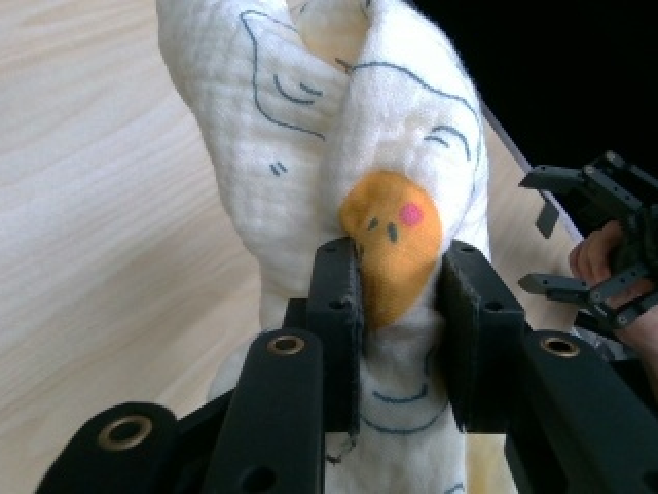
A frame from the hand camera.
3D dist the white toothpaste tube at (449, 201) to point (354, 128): Not found
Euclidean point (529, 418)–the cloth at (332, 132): 7.0 cm
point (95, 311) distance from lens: 22.2 cm
